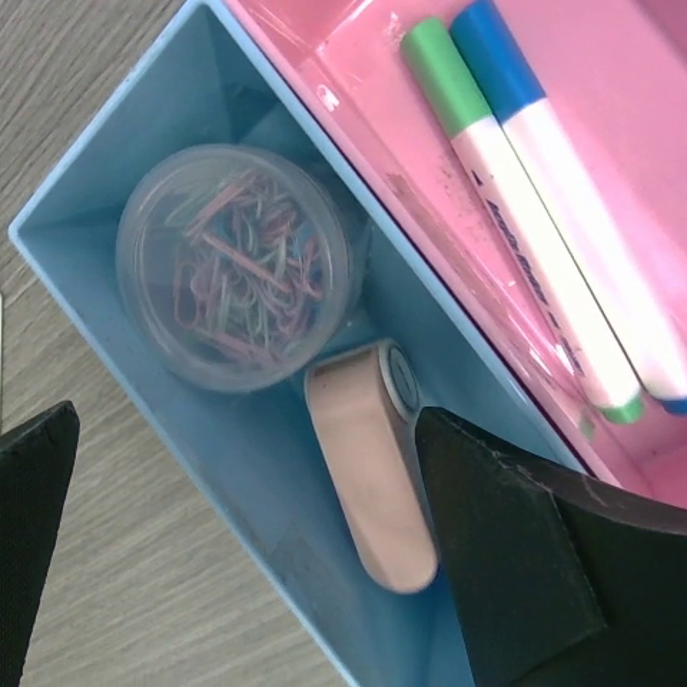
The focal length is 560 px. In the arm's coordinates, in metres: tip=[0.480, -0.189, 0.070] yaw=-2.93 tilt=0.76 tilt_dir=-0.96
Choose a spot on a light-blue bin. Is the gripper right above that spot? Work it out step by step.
Light-blue bin: at (202, 86)
Going straight down, the gripper lands at: (300, 377)
Gap right in the image ≈ -0.010 m
Gap up in the image ≈ 0.081 m
Image right, in the arm's axes = (cos(yaw), sin(yaw)) = (cos(-2.93), sin(-2.93)) = (-0.978, -0.210)
Image up, in the arm's axes = (-sin(yaw), cos(yaw)) = (0.210, -0.978)
Move = gap right × image right + gap up × image up = -0.010 × (-0.978, -0.210) + 0.081 × (0.210, -0.978) = (0.027, -0.077) m
Target = tip + move = (0.480, -0.189) + (0.027, -0.077) = (0.507, -0.266) m
Length of the move = √(0.027² + (-0.077)²) = 0.082 m
Lined up (within 0.02 m)? 0.082 ≥ 0.02, so no
